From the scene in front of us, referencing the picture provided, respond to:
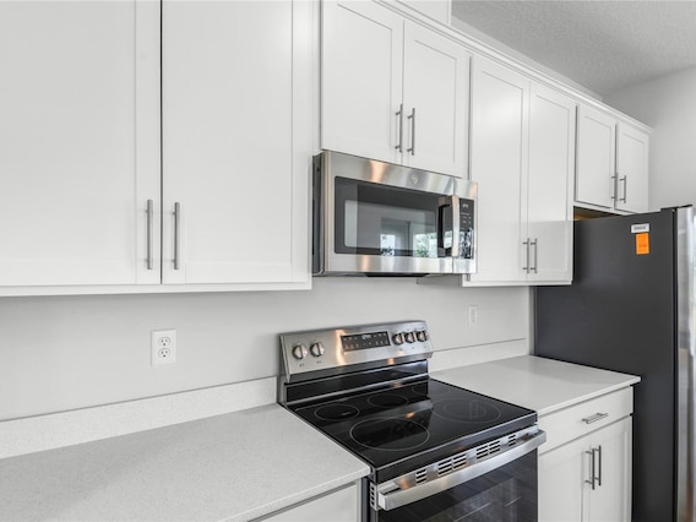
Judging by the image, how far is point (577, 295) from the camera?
224cm

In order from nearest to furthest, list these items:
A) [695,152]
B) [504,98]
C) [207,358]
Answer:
[207,358] → [504,98] → [695,152]

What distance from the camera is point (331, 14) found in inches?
54.8

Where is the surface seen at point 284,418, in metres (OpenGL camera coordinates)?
(-0.21, -0.53, -1.43)

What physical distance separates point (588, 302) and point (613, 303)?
0.42ft

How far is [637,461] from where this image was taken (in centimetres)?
194

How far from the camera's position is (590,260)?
2.19 metres

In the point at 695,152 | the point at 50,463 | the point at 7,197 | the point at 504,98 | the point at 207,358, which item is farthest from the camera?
the point at 695,152

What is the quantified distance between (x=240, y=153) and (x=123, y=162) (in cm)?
30

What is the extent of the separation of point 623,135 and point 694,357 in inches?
55.0

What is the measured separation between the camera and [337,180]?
1364 mm

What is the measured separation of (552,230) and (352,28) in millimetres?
1378

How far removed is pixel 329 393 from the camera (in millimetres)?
1614

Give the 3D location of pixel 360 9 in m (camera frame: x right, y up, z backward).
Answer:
(0.05, 0.87, -1.45)

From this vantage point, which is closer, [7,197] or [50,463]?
[7,197]

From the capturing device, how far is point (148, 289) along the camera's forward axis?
1.11 meters

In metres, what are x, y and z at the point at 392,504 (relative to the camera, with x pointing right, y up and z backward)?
(0.11, -0.62, -1.06)

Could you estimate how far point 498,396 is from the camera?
167cm

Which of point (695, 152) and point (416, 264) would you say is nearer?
point (416, 264)

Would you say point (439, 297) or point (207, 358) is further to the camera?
point (439, 297)

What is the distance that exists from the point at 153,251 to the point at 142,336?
0.40 meters

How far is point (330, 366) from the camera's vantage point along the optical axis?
63.8 inches

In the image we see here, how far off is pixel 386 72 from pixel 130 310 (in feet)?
3.87
